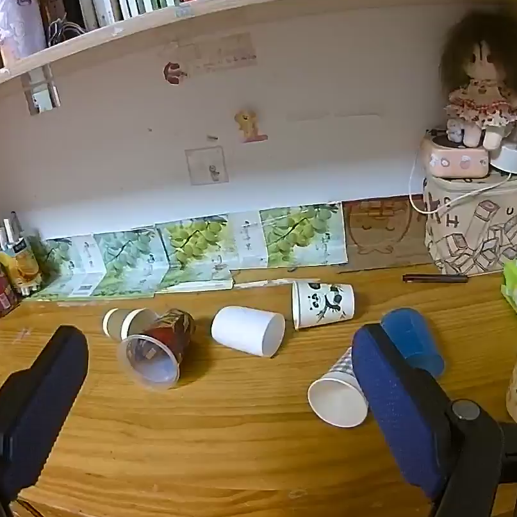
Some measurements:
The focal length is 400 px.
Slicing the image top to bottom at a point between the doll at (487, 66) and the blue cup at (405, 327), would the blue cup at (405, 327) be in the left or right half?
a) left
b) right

a

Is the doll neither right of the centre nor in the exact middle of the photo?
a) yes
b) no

b

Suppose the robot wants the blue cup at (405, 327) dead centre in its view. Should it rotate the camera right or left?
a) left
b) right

b

